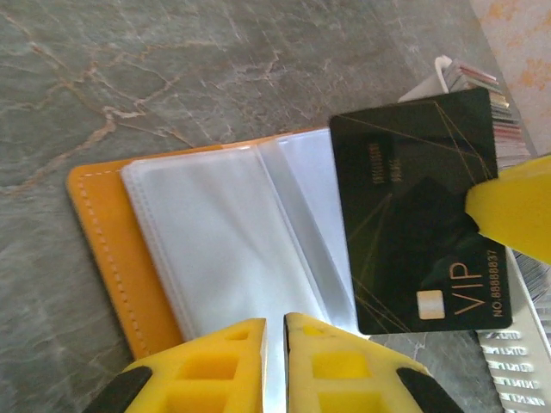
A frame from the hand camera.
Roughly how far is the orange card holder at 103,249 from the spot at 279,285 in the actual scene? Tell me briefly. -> Approximately 6.2 cm.
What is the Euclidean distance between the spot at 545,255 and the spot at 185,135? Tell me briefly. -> The distance is about 12.6 cm.
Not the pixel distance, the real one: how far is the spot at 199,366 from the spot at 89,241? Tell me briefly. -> approx 5.3 cm
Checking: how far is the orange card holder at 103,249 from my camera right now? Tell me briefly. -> Maybe 9.8 cm.
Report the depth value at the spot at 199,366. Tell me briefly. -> 7.2 cm.
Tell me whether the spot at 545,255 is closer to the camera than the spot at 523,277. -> yes
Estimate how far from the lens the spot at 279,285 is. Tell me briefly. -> Somewhere near 12.7 cm.
